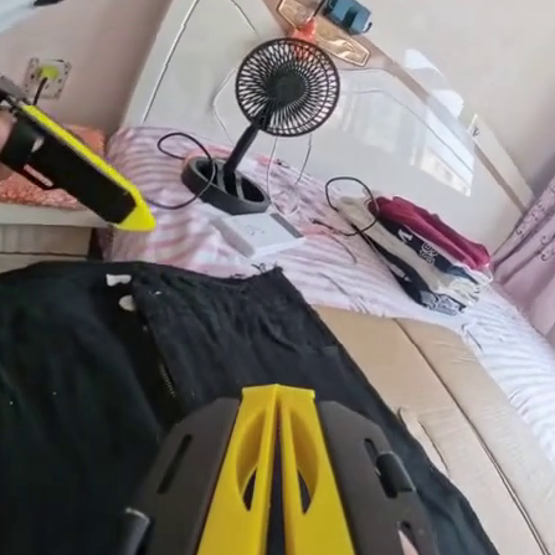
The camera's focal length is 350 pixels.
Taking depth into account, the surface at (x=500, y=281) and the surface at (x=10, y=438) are 127 inches apart.
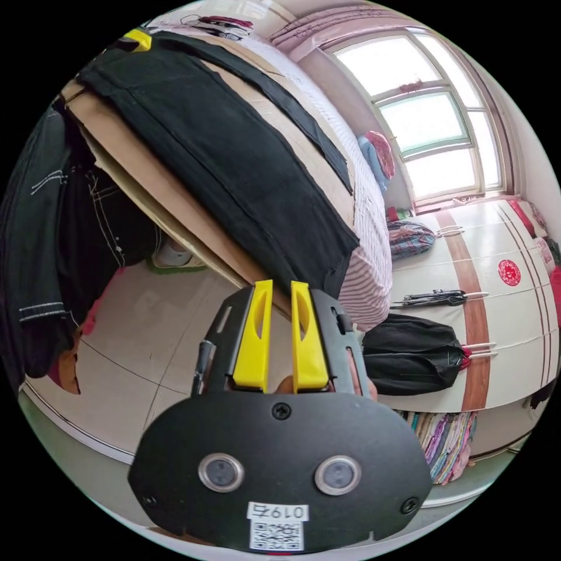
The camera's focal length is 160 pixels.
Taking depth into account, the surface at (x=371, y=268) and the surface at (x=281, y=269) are 31 inches apart.
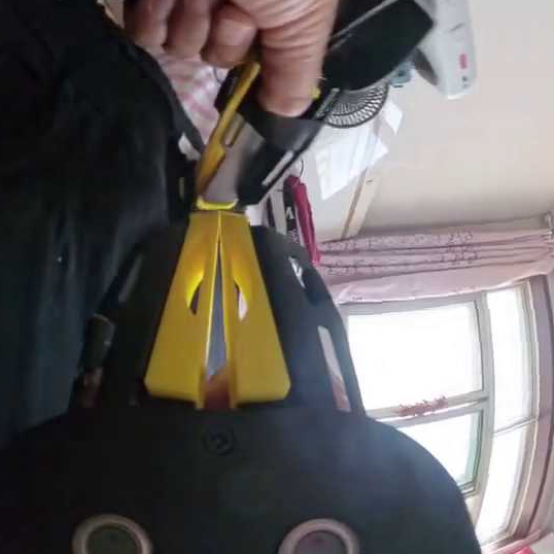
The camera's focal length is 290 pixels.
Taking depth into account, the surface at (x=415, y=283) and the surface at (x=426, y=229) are 28 inches apart.
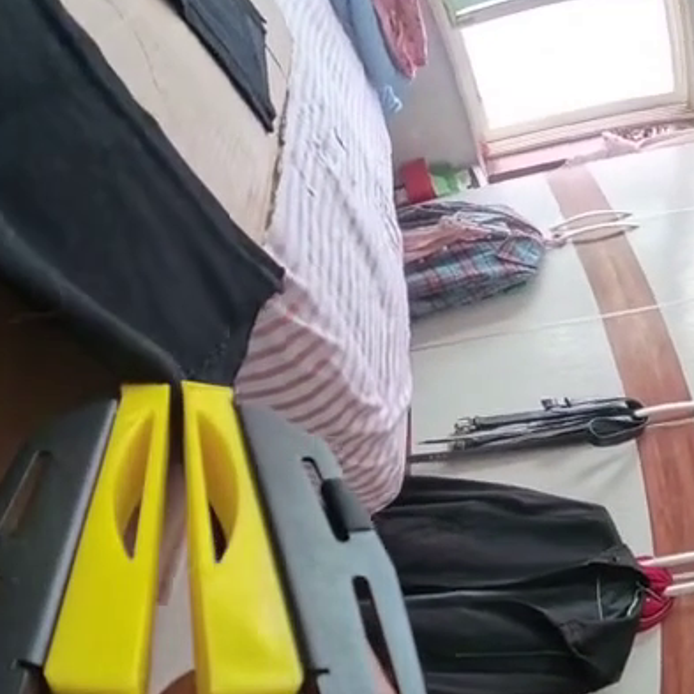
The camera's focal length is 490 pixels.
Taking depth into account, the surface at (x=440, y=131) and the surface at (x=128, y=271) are 158 inches apart.
